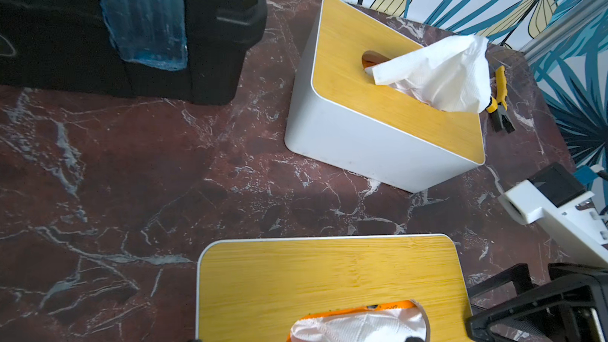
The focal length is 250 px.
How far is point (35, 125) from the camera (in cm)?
21.7
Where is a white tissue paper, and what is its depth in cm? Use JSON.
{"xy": [440, 73], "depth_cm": 23.5}
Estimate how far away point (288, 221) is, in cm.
27.5
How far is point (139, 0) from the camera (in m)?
0.157
